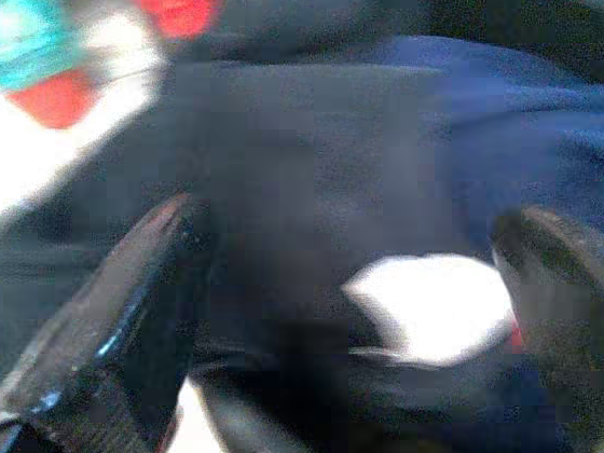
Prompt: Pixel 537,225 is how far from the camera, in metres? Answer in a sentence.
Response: Pixel 537,225 lies at roughly 0.084 metres from the camera.

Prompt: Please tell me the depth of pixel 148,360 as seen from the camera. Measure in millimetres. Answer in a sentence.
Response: Pixel 148,360 sits 68 millimetres from the camera.

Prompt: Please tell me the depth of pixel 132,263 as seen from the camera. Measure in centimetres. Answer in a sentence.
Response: The estimated depth of pixel 132,263 from the camera is 7.1 centimetres.

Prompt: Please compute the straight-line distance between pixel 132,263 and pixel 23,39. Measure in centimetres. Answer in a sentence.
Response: Going straight from pixel 132,263 to pixel 23,39 covers 107.3 centimetres.

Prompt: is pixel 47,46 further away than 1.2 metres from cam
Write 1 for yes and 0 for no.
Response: 0

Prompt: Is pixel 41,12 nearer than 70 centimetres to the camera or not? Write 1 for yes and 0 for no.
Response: 0

